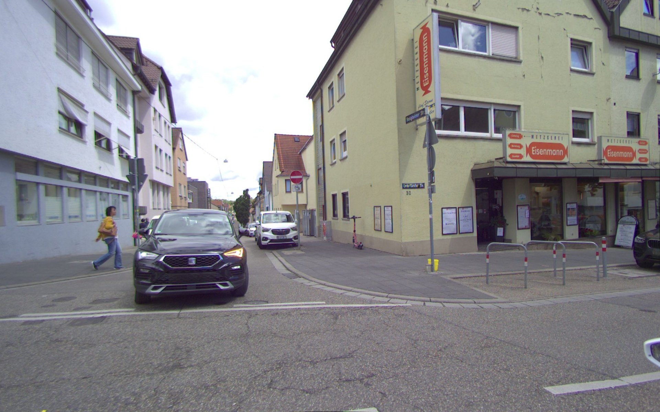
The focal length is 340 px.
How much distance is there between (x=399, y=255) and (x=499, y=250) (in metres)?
4.03

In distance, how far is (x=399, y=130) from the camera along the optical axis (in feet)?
35.5

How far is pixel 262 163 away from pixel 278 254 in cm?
4511

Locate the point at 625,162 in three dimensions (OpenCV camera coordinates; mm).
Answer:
(11744, -1768, 13567)

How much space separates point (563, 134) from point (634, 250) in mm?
4448

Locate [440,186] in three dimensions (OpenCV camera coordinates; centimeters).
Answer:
(364, -71, 1138)

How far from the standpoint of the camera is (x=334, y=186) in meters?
17.6

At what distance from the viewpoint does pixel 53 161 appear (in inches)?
498

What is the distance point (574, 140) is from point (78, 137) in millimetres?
20330

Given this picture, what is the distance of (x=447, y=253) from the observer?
1049 cm

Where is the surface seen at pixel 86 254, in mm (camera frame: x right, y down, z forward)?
(-7780, 1410, 10698)

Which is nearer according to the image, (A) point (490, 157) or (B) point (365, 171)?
(A) point (490, 157)

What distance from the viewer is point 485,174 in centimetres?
1110

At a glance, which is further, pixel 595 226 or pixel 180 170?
pixel 180 170

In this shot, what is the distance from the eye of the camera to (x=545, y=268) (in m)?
8.88

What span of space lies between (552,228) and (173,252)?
47.6 feet

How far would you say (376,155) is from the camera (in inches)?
483

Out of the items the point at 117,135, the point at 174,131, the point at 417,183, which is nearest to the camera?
the point at 417,183

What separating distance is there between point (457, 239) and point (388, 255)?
3066 mm

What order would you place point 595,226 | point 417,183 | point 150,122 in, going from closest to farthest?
point 417,183 → point 595,226 → point 150,122

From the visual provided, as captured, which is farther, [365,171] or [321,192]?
[321,192]

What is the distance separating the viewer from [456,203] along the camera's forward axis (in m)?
11.7

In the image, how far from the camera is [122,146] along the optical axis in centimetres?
2035
